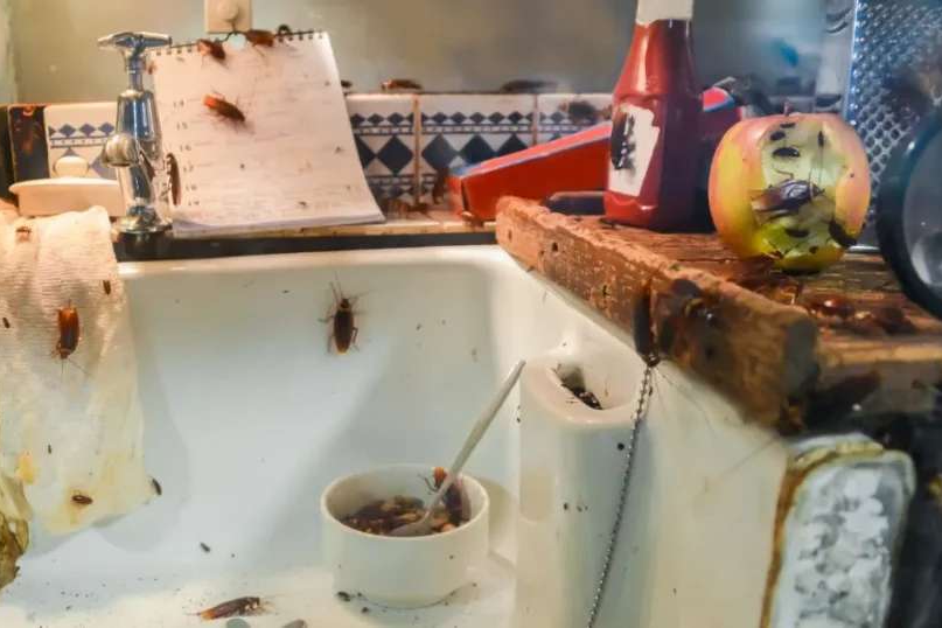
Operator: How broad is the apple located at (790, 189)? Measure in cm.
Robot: Approximately 6.9 centimetres.
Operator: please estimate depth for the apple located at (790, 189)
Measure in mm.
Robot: Its depth is about 452 millimetres.
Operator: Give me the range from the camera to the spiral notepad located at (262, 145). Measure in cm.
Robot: The camera is 77.3 centimetres from the spiral notepad located at (262, 145).
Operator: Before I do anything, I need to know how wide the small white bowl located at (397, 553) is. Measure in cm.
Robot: Just about 9.9 centimetres.
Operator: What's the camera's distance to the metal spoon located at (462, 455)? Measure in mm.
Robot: About 640 millimetres from the camera.
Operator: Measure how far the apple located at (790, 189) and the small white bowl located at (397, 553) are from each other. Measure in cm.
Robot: It's about 31.2 centimetres.
